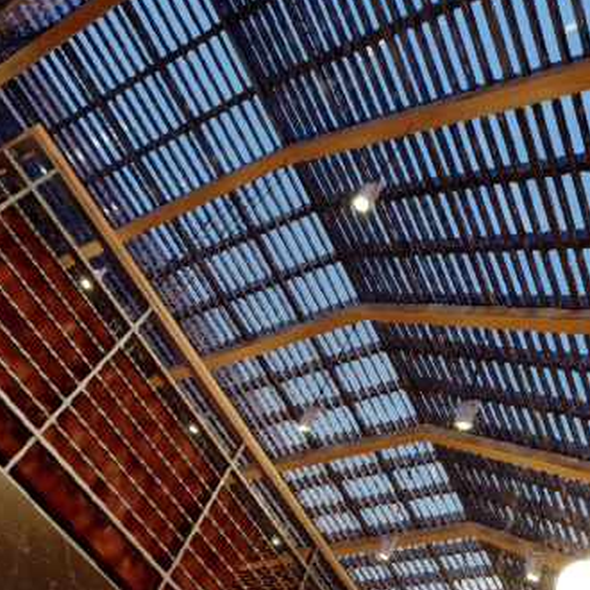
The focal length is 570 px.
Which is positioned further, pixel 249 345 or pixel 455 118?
pixel 249 345

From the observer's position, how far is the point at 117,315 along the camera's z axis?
272 centimetres

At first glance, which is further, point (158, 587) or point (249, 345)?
point (249, 345)

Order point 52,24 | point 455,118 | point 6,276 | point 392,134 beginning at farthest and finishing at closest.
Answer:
point 52,24 → point 392,134 → point 455,118 → point 6,276

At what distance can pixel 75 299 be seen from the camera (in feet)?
8.64

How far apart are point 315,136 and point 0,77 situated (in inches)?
172

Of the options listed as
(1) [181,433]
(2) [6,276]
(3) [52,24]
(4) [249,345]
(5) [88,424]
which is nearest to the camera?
(2) [6,276]

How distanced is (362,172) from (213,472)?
16.8 ft

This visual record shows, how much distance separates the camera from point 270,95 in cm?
749

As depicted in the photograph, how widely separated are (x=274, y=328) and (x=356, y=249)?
2.03 metres

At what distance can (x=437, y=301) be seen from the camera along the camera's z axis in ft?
26.2

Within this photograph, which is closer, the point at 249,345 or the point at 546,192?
the point at 546,192

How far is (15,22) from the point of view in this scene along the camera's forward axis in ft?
24.7

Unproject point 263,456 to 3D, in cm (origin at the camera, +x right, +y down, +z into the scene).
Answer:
(-20, 97, 337)

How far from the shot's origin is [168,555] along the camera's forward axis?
2.72 meters

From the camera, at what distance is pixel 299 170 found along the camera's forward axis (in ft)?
26.3

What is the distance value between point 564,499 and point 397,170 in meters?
5.82

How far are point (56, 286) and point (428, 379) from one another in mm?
7610

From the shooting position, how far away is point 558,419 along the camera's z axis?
317 inches

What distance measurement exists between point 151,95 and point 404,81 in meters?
3.48

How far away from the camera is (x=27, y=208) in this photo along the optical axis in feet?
28.9

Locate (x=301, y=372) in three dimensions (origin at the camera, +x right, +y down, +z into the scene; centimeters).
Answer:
(7, 136, 988)

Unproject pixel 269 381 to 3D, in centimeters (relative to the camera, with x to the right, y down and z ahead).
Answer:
(-50, 157, 1021)
